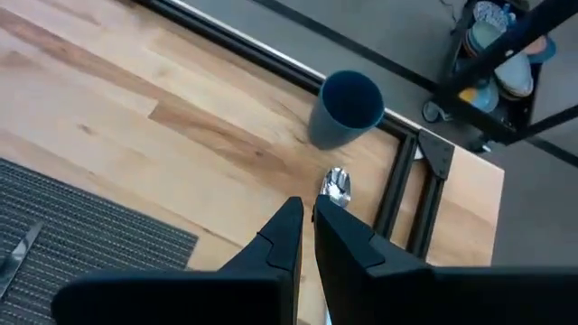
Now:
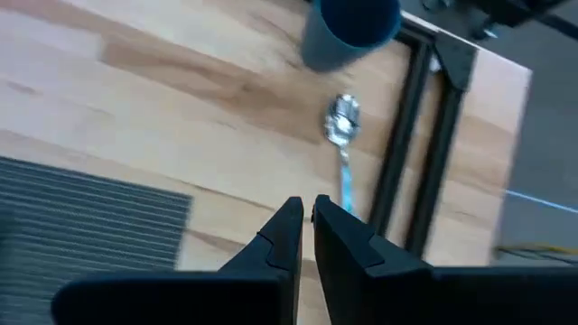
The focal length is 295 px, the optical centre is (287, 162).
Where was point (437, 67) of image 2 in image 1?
[420, 156]
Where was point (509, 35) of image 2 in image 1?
[501, 150]
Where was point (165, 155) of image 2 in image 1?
[183, 198]
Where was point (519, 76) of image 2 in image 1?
[495, 175]
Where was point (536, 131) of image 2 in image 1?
[538, 244]
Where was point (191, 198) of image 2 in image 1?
[196, 237]
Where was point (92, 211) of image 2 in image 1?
[109, 236]
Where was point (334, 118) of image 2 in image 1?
[327, 185]
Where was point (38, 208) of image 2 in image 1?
[65, 225]
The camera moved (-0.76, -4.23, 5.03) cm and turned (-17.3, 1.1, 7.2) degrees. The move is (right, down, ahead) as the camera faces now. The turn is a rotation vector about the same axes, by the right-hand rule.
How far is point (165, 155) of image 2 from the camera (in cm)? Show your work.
Match in image 1: (183, 198)
Lens distortion: small
Without the rotation = (183, 198) rotated by (17.3, -1.1, -7.2) degrees = (176, 122)
Parallax in y = 122 - 155 = -33 px
Pixels from centre = 122 - 162 = -40 px
Depth = (focal length * move down - pixels from centre * move ahead) / parallax = (295 * (-4.23) - (-40) * 5.03) / (-33) = (-1247.85 - (-201.2)) / (-33) = -1046.65 / (-33) = 31.7 cm
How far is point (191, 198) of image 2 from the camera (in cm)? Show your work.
Match in image 1: (196, 237)
Lens distortion: small
Without the rotation = (196, 237) rotated by (17.3, -1.1, -7.2) degrees = (197, 158)
Parallax in y = 158 - 198 = -40 px
Pixels from centre = 158 - 162 = -4 px
Depth = (focal length * move down - pixels from centre * move ahead) / parallax = (295 * (-4.23) - (-4) * 5.03) / (-40) = (-1247.85 - (-20.12)) / (-40) = -1227.73 / (-40) = 30.7 cm
